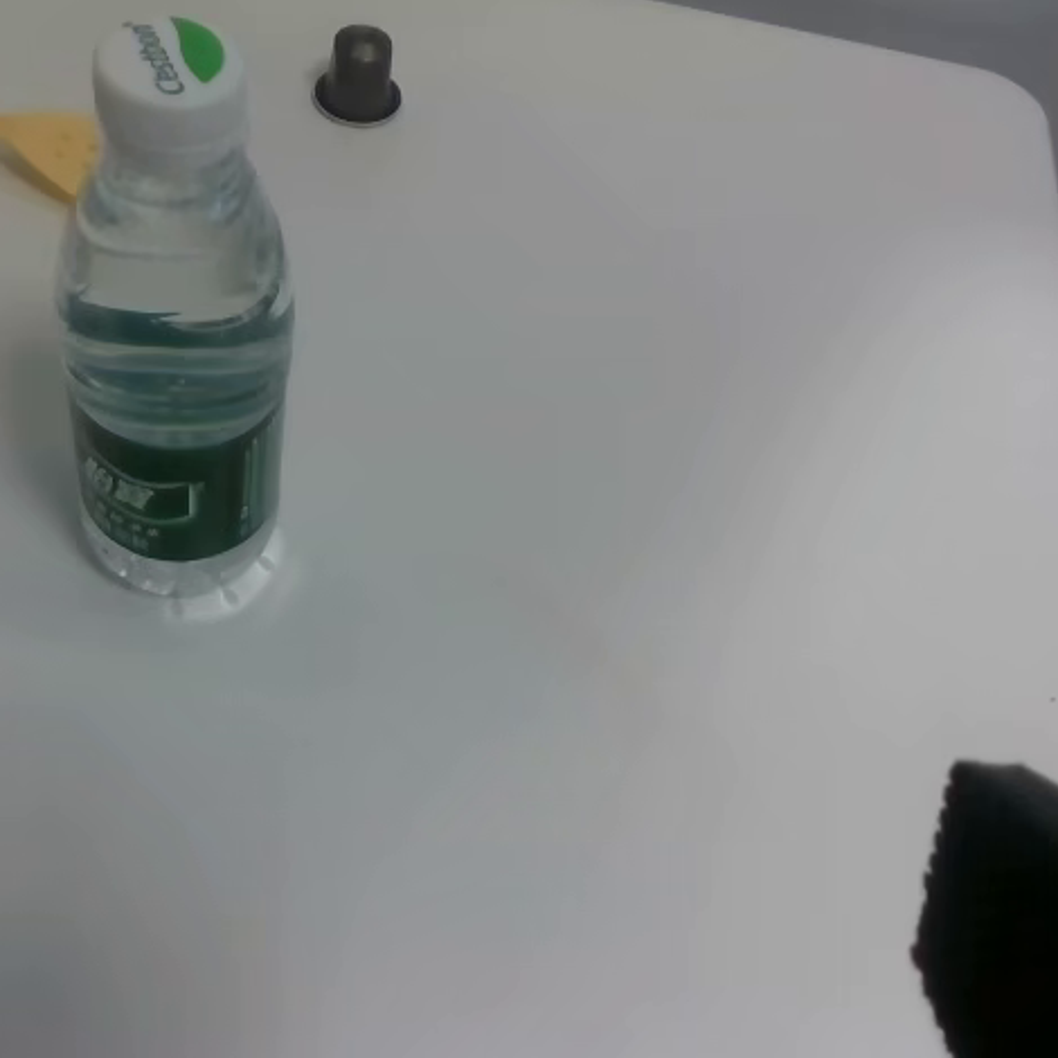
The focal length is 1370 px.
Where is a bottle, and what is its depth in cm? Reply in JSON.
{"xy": [176, 314], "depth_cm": 32.2}
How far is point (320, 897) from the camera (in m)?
0.373
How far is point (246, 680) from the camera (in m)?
0.408
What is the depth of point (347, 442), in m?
0.465
